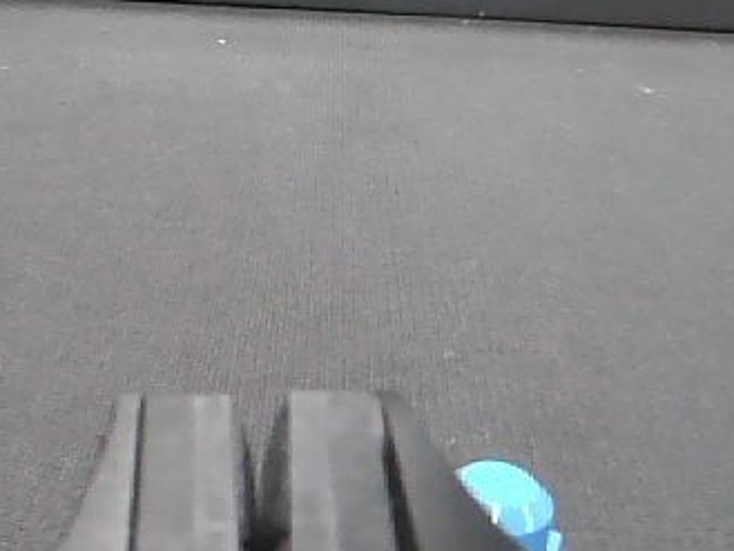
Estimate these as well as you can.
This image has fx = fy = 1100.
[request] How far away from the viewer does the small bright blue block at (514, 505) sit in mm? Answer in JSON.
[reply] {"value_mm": 291}
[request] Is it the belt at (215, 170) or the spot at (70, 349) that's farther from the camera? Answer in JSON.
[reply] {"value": "belt at (215, 170)"}
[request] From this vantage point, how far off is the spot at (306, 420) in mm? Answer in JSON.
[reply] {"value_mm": 104}
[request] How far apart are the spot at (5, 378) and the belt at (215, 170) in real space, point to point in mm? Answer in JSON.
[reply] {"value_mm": 221}
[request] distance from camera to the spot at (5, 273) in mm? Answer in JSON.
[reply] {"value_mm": 474}
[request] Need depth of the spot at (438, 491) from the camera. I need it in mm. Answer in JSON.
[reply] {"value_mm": 97}
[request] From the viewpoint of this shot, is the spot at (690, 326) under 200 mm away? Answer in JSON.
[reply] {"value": false}
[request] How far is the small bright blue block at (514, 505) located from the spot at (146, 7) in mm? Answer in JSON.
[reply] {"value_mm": 700}
